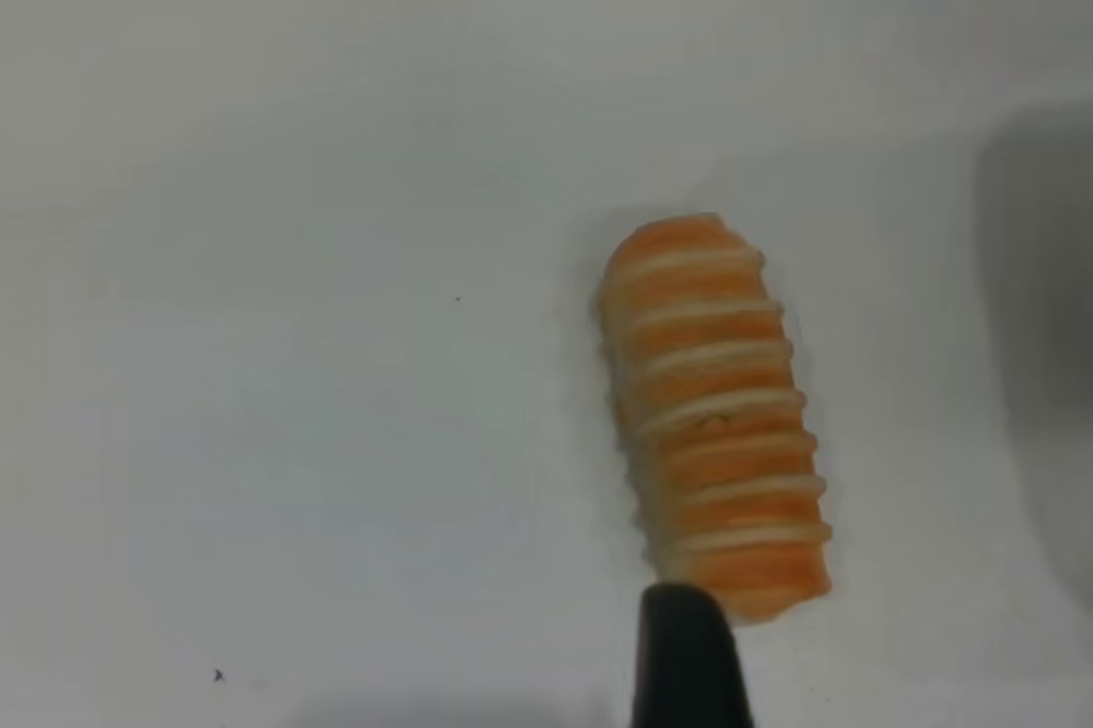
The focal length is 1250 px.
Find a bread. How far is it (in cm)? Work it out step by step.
Position in the image: (714, 423)
Edges: (662, 222), (762, 621)
Apparent span = √((762 − 662)² + (621 − 222)²) = 411 px
Physical span ≈ 14.6 cm
Depth = focal length × physical span ÷ apparent span = 1250 × 14.6 ÷ 411 = 44.4 cm
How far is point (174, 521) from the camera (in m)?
0.459
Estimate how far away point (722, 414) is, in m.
0.425
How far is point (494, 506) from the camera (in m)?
0.460
